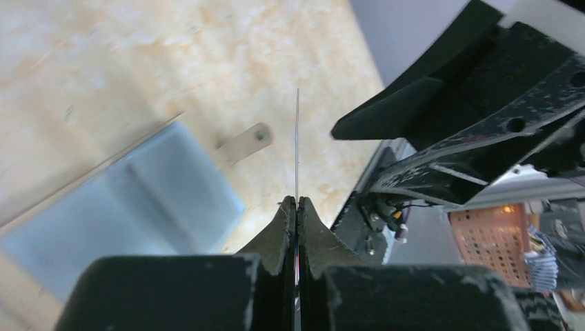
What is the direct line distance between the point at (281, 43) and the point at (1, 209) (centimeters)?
approximately 32.3 centimetres
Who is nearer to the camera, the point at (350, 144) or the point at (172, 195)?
the point at (172, 195)
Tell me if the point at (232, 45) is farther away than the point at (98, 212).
yes
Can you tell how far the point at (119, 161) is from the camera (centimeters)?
approximately 19.5 centimetres
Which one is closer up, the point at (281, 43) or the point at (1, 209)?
the point at (1, 209)
